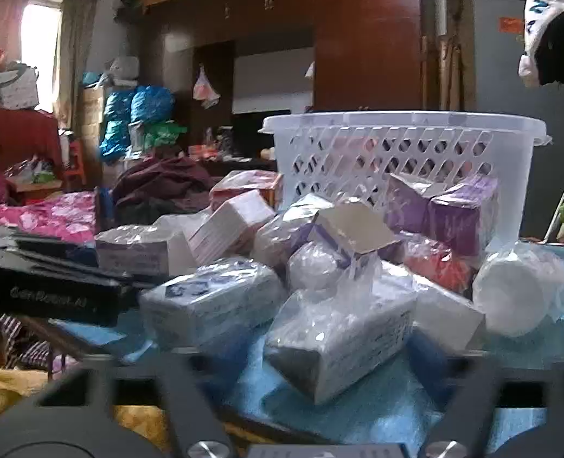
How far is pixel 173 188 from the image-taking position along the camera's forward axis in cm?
150.5

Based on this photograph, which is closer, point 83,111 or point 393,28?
point 393,28

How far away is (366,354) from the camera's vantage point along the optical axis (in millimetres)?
132

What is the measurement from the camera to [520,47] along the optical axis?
220.3 cm

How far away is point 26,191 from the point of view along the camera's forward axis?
8.145 ft

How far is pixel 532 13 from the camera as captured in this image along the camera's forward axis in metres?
1.044

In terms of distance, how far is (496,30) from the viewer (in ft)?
7.439

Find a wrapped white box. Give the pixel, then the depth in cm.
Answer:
(340, 342), 12.3 cm

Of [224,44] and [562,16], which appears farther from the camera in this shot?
[224,44]

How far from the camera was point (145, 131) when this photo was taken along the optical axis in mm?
3188

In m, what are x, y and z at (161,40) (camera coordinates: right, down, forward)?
(-1.165, -1.753, 3.395)

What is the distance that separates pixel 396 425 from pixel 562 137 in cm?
284.6

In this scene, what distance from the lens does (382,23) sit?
238.5 cm

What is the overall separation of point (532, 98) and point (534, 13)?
146.8 centimetres

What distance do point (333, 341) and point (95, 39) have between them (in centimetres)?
432.8

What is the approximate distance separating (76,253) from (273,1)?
306.0 centimetres

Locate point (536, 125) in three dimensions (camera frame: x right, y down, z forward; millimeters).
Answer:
(198, -84, 267)

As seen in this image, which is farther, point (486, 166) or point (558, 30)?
point (558, 30)
